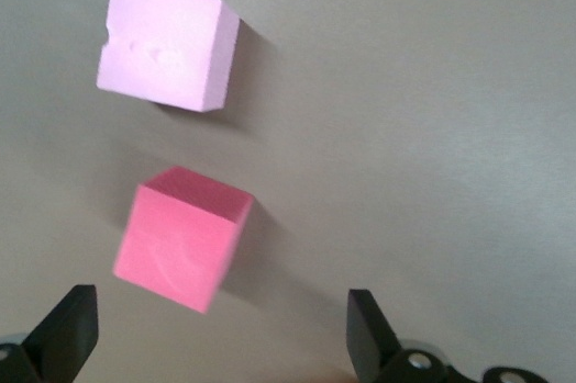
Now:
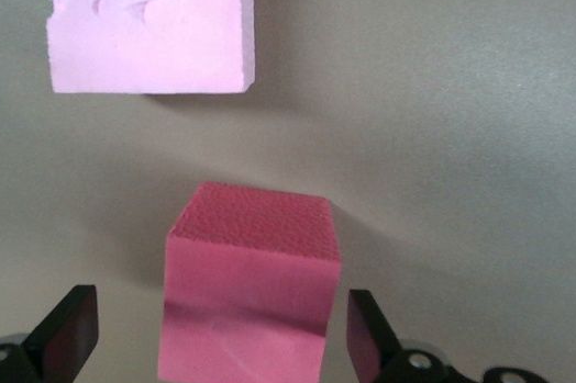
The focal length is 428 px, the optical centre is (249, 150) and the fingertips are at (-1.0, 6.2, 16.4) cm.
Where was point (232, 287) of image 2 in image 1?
[170, 226]
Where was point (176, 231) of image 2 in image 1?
[145, 183]
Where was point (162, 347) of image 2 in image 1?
[119, 255]
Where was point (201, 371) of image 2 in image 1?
[141, 275]
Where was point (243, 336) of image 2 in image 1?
[171, 259]
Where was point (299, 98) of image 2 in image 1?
[248, 125]
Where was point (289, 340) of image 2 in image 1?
[197, 268]
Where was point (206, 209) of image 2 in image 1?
[169, 178]
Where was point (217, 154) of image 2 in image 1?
[188, 149]
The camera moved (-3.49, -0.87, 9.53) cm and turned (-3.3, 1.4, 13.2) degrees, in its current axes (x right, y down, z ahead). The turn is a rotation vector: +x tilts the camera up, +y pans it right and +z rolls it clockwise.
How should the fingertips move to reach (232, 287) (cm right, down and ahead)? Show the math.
Same point in image 1: (170, 226)
Lens distortion: small
Without the rotation = (170, 226) rotated by (3.3, -1.4, -13.2) degrees = (177, 218)
Disparity in y = 218 - 287 = -69 px
Pixels from centre = 218 - 150 = 68 px
Depth = (focal length * move down - pixels from centre * move ahead) / disparity = (428 * (-0.87) - 68 * 9.53) / (-69) = (-372.36 - 648.04) / (-69) = -1020.4 / (-69) = 14.8 cm
Right of the camera = (x - centre x) * depth / focal length = (232 - 249) * 14.8 / 428 = -0.6 cm
Down from the camera = (y - centre y) * depth / focal length = (287 - 150) * 14.8 / 428 = 4.7 cm
Offset = (right, down, depth) - fingertips = (-0.6, 4.7, 14.8) - (-1.0, 6.2, 16.4) = (0.4, -1.5, -1.6) cm
Between the fingers? maybe
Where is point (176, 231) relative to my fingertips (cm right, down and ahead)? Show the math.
Same point in image 1: (145, 183)
Lens distortion: small
Without the rotation = (145, 183) rotated by (3.3, -1.4, -13.2) degrees = (142, 183)
Disparity in y = 183 - 231 = -48 px
Pixels from centre = 183 - 150 = 33 px
Depth = (focal length * move down - pixels from centre * move ahead) / disparity = (428 * (-0.87) - 33 * 9.53) / (-48) = (-372.36 - 314.49) / (-48) = -686.85 / (-48) = 14.3 cm
Right of the camera = (x - centre x) * depth / focal length = (176 - 249) * 14.3 / 428 = -2.4 cm
Down from the camera = (y - centre y) * depth / focal length = (231 - 150) * 14.3 / 428 = 2.7 cm
Offset = (right, down, depth) - fingertips = (-2.4, 2.7, 14.3) - (-1.0, 6.2, 16.4) = (-1.4, -3.5, -2.1) cm
Between the fingers? no
